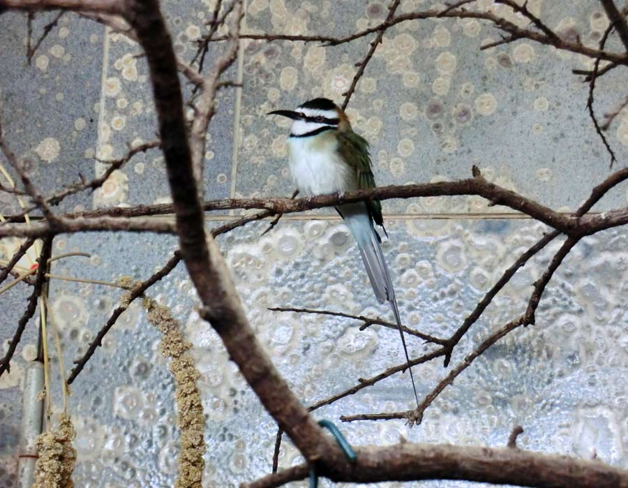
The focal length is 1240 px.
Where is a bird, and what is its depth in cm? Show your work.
Position in the image: (341, 173)
Edge pixels: (305, 102), (416, 405)
Size in pixels = sqrt((416 - 305)**2 + (405 - 102)**2) = 323 px
Physical size ~ 24.5 cm
Distance = focal length * physical size / size in pixels = 1240 * 24.5 / 323 = 94.1 cm
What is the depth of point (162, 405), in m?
1.024
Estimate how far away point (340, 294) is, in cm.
103.5
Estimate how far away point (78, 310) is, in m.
1.059
